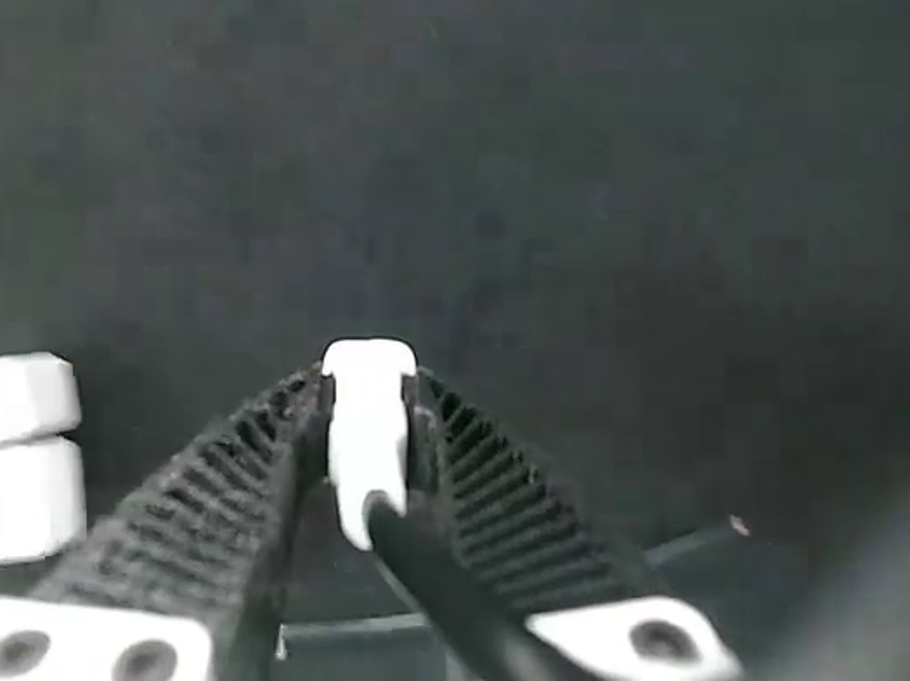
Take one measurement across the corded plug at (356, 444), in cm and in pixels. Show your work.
Actual size ≈ 1.2 cm
Endpoints: (328, 444), (408, 444)
Apparent size = 408 - 328 = 80 px
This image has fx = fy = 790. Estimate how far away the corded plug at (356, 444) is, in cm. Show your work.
Depth = focal length × actual size / apparent size = 790 × 1.2 / 80 = 11.8 cm
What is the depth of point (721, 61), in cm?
21.7
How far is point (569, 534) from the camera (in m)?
0.090
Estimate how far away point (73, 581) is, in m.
0.083
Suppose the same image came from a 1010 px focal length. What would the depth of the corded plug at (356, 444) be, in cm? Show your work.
Depth = focal length × actual size / apparent size = 1010 × 1.2 / 80 = 15.2 cm
